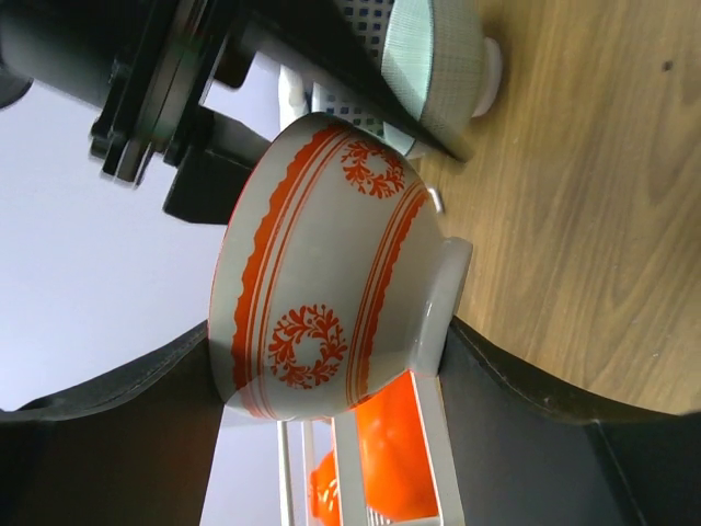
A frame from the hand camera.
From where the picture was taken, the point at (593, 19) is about 18.9 centimeters away.
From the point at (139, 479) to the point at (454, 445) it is 8.0 centimeters.
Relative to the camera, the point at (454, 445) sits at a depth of 12.0 centimeters.
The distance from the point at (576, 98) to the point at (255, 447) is 83.9 centimeters.
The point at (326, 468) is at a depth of 51.9 centimeters.
